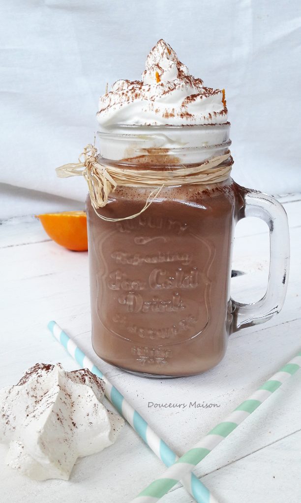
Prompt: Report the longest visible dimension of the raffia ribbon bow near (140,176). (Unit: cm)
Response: 8.1

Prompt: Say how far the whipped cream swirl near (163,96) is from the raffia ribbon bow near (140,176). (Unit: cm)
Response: 3.9

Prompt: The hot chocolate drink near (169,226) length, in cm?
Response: 16.4

